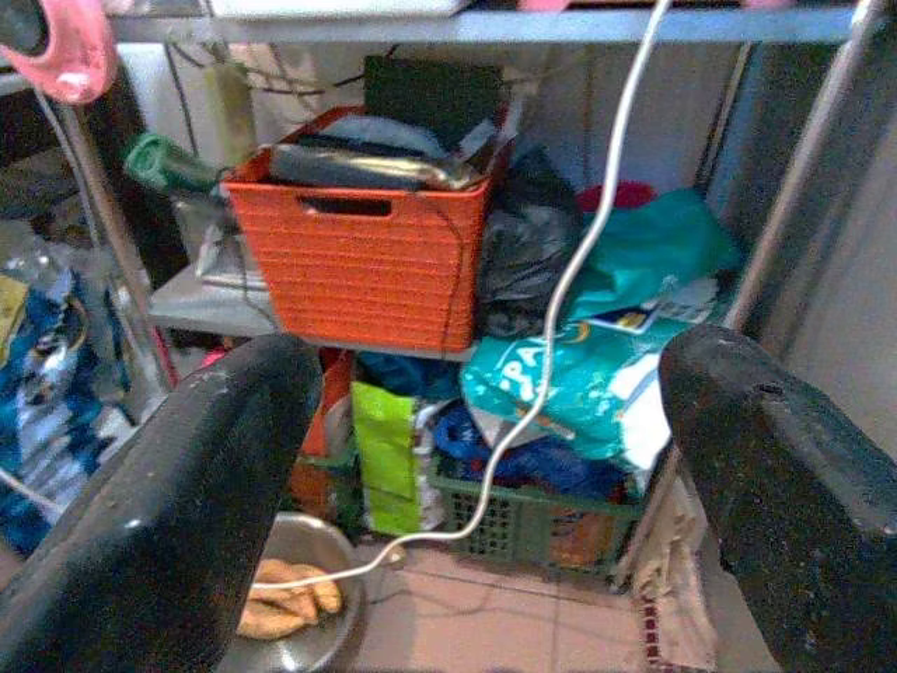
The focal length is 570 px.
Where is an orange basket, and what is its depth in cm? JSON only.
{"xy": [372, 267], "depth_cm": 63.5}
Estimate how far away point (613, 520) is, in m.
0.81
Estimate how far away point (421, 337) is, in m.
0.69
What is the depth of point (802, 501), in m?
0.06
